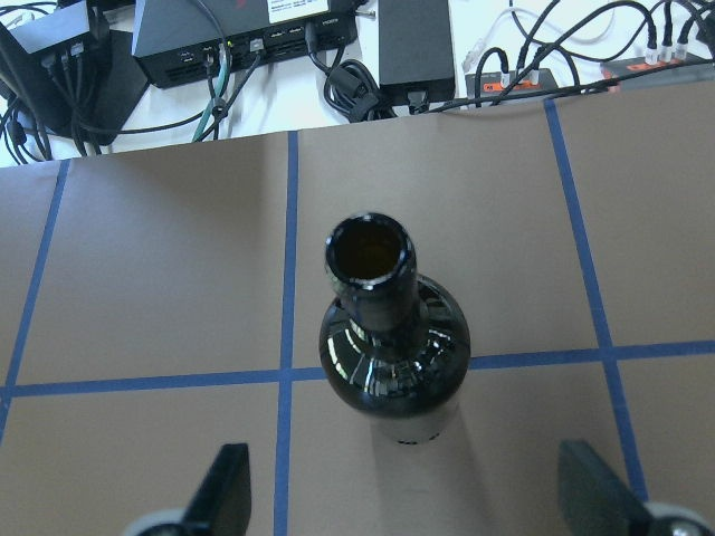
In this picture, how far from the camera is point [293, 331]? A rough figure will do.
Approximately 0.42 m
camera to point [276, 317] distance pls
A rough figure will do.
Approximately 0.42 m
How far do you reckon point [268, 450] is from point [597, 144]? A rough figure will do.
Approximately 0.37 m
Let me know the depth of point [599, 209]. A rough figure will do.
Approximately 0.42 m
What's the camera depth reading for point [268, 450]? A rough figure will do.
Approximately 0.38 m
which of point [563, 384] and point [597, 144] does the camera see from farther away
Point [597, 144]
